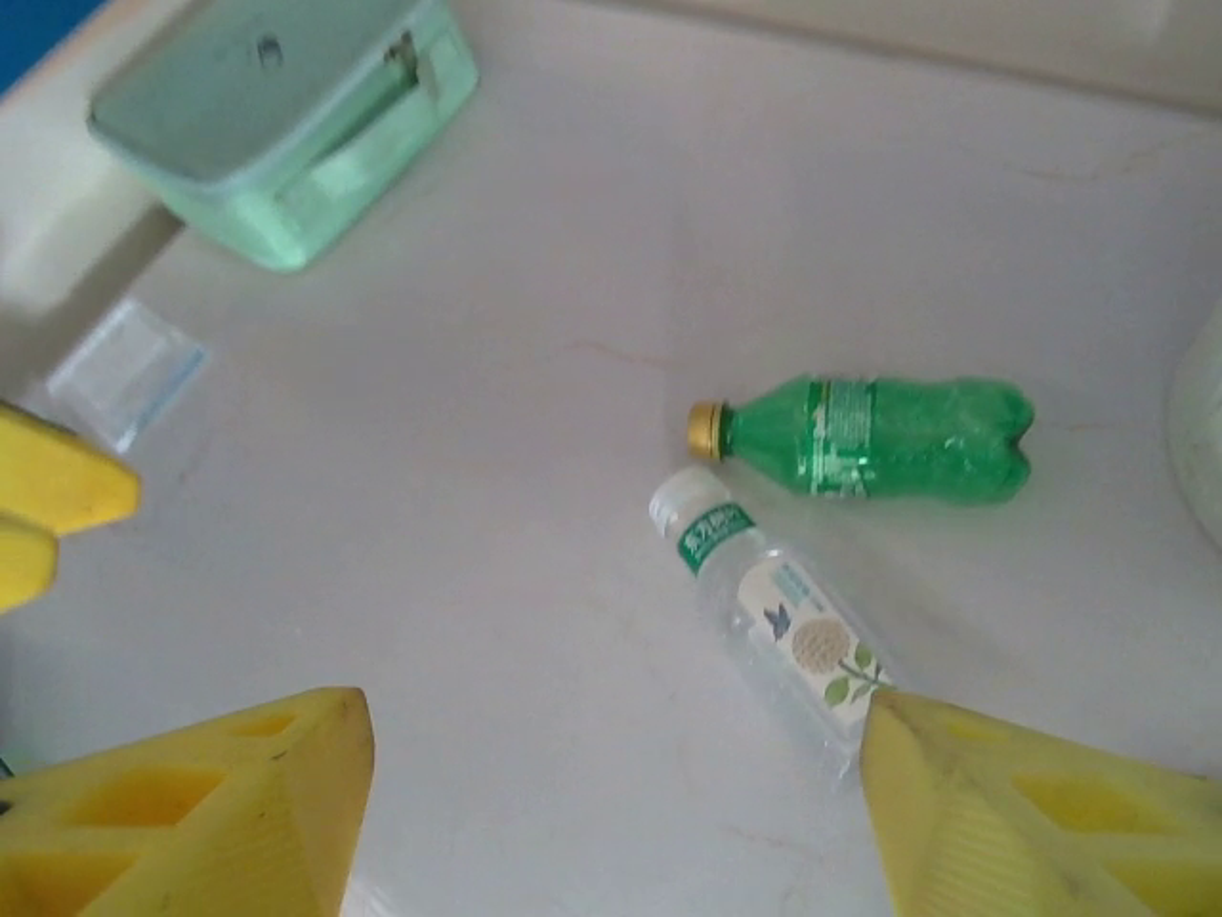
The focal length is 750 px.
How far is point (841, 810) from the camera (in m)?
0.333
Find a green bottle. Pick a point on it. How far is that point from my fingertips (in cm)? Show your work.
Where the fingertips would meet: pixel (618, 727), depth ≈ 9.4 cm
Green bottle: pixel (842, 438), depth ≈ 35.0 cm
Ahead = object depth − fingertip depth = 35.0 − 9.4 = 25.6 cm
Right of the fingertips ≈ 10.9 cm
Down from the fingertips ≈ -4.3 cm
Distance = √(ahead² + right² + down²) = √(25.6² + 10.9² + (-4.3)²) = 28.2 cm
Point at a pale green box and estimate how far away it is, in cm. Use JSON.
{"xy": [273, 115], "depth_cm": 52.7}
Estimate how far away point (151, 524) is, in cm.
50.8
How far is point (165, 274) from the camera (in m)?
0.622
